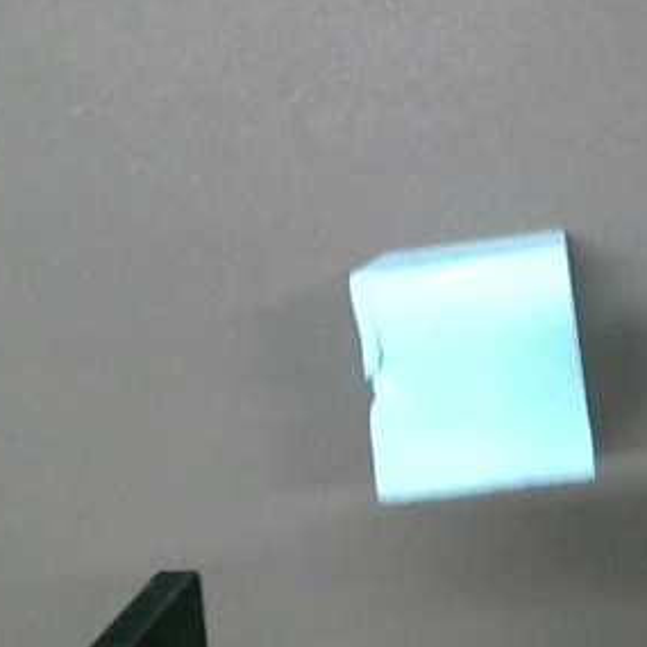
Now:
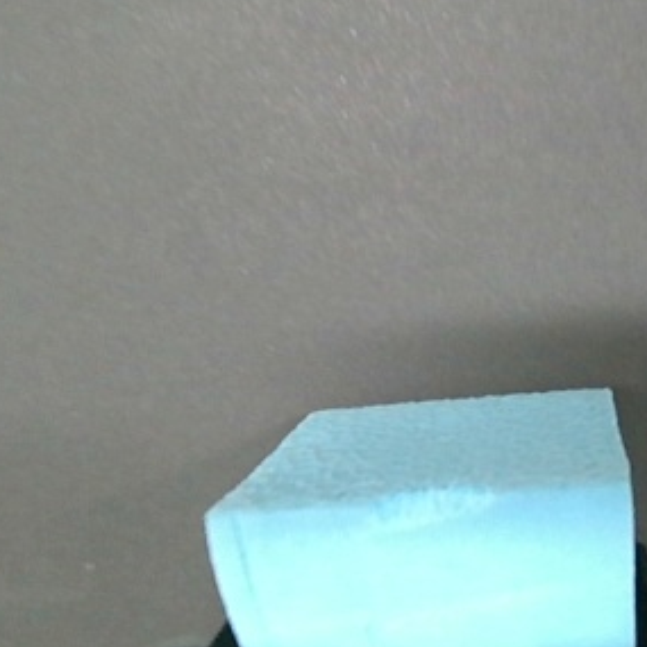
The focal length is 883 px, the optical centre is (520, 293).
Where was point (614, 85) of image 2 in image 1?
[560, 26]
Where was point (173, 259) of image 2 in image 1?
[285, 135]
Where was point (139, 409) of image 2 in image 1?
[263, 230]
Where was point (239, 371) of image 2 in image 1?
[327, 205]
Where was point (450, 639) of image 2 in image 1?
[464, 326]
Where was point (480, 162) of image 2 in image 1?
[477, 73]
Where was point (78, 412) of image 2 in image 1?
[223, 232]
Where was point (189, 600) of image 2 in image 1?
[294, 352]
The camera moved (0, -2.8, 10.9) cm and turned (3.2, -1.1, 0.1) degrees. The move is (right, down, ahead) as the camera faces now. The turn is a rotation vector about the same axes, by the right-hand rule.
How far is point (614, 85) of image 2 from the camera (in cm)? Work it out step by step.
In image 1: (560, 26)
Lens distortion: small
With the camera's turn undone = (560, 26) rotated by (-3.2, 1.1, -0.1) degrees = (576, 79)
Parallax in x = 576 - 614 = -38 px
Pixels from centre = 576 - 520 = 56 px
Depth = (focal length * move right - pixels from centre * move ahead) / parallax = (883 * 0 - 56 * 10.9) / (-38) = (0 - 610.4) / (-38) = -610.4 / (-38) = 16.1 cm
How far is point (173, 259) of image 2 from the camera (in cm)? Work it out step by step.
In image 1: (285, 135)
Lens distortion: small
With the camera's turn undone = (285, 135) rotated by (-3.2, 1.1, -0.1) degrees = (305, 186)
Parallax in x = 305 - 173 = 132 px
Pixels from centre = 305 - 520 = -215 px
Depth = (focal length * move right - pixels from centre * move ahead) / parallax = (883 * 0 - (-215) * 10.9) / 132 = (0 - (-2343.5)) / 132 = 2343.5 / 132 = 17.8 cm
